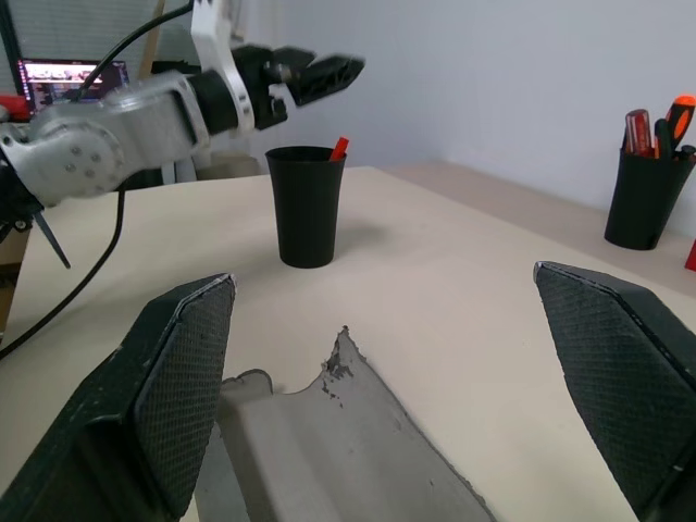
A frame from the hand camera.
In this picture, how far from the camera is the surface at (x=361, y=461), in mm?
238 mm
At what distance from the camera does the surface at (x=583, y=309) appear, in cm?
8.2 cm
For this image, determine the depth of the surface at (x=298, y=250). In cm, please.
45.5 cm
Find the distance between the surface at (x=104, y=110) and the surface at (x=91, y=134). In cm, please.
2.0 cm
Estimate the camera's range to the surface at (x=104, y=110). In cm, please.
29.5 cm
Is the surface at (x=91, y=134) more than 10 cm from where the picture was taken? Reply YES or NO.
YES
